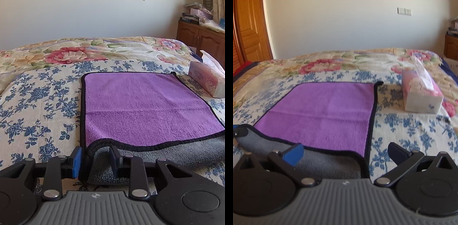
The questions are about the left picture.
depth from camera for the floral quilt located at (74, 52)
Around 62.6cm.
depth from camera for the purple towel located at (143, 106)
Around 27.7cm.
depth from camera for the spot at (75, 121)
Around 23.6cm.
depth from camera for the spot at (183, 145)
Around 19.3cm.
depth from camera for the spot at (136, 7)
Around 132.2cm.
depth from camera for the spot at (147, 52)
Around 68.9cm.
